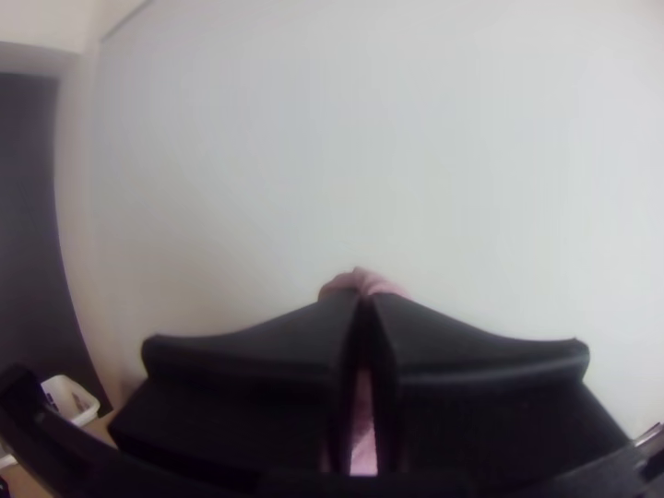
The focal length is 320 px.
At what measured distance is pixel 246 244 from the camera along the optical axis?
2.039ft

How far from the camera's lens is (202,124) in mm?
612

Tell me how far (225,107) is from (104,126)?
1.851 ft

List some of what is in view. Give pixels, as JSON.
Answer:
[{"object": "t-shirt", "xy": [361, 281]}]

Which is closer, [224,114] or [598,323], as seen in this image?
[598,323]

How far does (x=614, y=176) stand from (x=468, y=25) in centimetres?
35.6

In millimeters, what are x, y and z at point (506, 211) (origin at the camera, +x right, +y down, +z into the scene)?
(271, -53, 437)

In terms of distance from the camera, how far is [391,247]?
51.7 centimetres

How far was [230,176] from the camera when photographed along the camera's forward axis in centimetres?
60.5

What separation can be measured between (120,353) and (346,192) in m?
1.12

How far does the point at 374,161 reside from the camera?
0.49m

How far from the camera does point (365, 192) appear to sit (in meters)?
0.51

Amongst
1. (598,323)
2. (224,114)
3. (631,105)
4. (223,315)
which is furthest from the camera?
(223,315)

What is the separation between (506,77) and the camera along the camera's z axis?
388 millimetres

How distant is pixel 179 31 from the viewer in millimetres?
596

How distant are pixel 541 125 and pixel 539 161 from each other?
59mm

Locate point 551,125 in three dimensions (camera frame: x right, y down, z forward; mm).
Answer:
(342, -186, 379)

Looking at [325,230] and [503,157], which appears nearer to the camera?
[503,157]
